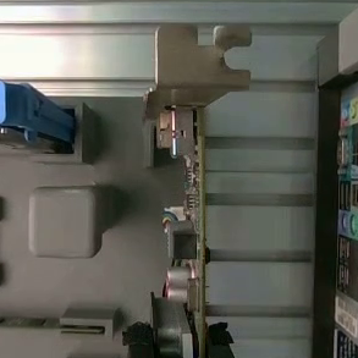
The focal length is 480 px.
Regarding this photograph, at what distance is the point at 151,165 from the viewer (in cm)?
29.5

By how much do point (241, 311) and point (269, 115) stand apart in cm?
14.0

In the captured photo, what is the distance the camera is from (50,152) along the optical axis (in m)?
0.288

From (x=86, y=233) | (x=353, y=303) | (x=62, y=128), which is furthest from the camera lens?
(x=353, y=303)

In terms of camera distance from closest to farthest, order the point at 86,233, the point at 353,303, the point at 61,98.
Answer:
the point at 86,233 → the point at 353,303 → the point at 61,98

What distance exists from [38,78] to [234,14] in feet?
0.479

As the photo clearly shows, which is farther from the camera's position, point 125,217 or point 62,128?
point 125,217

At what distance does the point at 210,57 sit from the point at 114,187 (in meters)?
0.210

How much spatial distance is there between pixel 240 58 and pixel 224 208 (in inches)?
4.16

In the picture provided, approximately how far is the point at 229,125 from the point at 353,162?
0.087 metres

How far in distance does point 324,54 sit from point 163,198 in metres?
0.141

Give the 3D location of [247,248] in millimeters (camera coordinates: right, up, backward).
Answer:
(48, -49, -343)

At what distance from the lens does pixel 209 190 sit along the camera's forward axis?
1.124ft

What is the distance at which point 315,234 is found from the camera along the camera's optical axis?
0.325 m

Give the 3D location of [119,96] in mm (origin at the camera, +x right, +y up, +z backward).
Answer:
(-43, 59, -342)

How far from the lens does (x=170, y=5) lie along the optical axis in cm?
34.1

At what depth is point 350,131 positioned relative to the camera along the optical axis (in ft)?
1.012

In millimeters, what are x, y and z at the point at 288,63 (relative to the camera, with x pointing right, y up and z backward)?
(76, 80, -342)

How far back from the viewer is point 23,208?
13.05 inches

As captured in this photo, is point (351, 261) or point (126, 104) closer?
point (351, 261)

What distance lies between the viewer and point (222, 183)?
0.343m

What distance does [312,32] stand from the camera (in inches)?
13.48

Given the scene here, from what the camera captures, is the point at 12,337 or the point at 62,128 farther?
the point at 12,337
